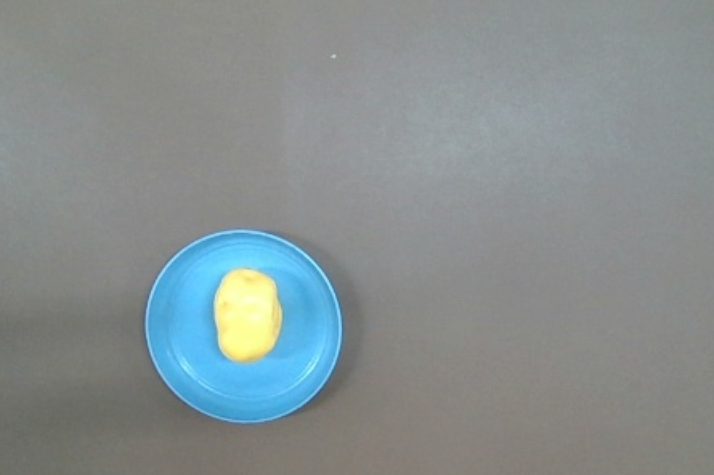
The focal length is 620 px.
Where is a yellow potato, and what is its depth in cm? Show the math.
Pixel: (249, 312)
Edges: (247, 268), (247, 361)
Apparent size = 361 - 268 = 93 px
True size ≈ 9.0 cm
Distance = focal length × true size / apparent size = 620 × 9.0 / 93 = 60.0 cm
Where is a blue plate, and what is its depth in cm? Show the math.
Pixel: (255, 392)
Edges: (146, 326), (340, 326)
Apparent size = 340 - 146 = 194 px
True size ≈ 19.7 cm
Distance = focal length × true size / apparent size = 620 × 19.7 / 194 = 63.0 cm
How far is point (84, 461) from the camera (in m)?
0.678
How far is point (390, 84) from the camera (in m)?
0.612
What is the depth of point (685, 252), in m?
0.634
